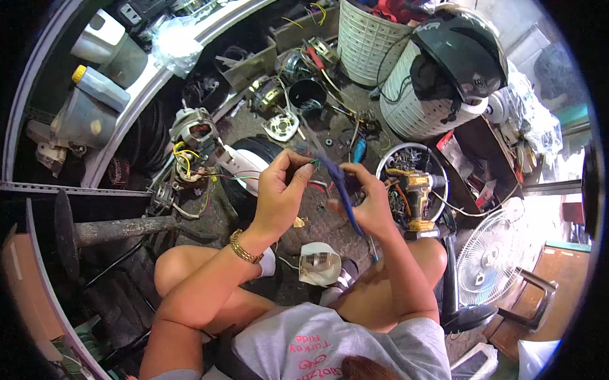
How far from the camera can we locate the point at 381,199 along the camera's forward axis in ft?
0.97

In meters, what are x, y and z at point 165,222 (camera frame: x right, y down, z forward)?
(-0.523, 0.122, 0.606)

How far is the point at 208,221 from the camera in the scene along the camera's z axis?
729 mm

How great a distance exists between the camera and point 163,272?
0.25 metres

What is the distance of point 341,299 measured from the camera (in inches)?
17.36

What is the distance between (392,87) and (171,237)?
1073mm

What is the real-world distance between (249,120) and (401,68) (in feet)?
1.93

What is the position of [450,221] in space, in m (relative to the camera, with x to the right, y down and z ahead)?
(0.532, 0.113, 0.564)

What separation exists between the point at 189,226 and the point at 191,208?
80 mm

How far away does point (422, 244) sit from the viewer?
38.7 centimetres

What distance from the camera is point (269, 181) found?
249 millimetres

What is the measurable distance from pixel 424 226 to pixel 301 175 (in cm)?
47.6

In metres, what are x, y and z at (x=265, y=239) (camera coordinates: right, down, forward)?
(-0.051, 0.065, 0.249)

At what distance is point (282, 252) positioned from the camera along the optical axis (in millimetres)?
681

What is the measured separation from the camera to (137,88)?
345 millimetres

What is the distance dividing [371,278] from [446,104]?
46.7 cm

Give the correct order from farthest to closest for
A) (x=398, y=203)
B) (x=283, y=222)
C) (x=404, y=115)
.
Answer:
1. (x=398, y=203)
2. (x=404, y=115)
3. (x=283, y=222)

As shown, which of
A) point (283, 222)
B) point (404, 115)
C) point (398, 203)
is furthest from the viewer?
point (398, 203)

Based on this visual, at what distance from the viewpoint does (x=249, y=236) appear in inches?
9.77

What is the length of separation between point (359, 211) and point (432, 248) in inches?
9.96

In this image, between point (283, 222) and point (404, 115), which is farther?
point (404, 115)

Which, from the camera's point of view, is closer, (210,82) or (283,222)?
(283,222)
